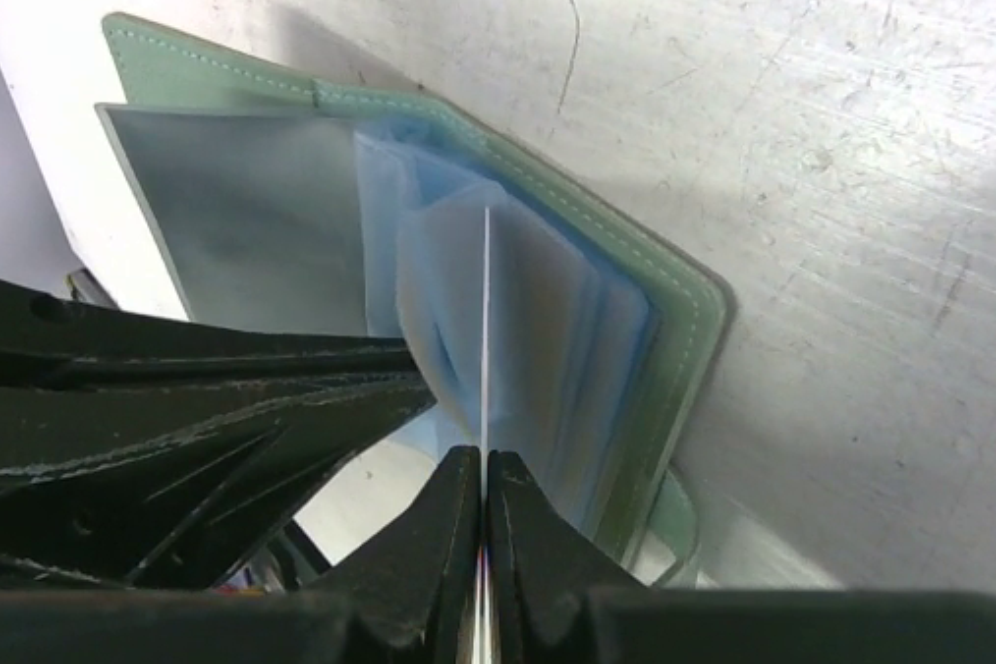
Forward gap along the tool axis between gripper tips and the grey-green folding card holder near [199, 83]? Give it in meters. Just the number. 0.084
Where does the grey-green folding card holder sit, left or right, with respect to the gripper? left
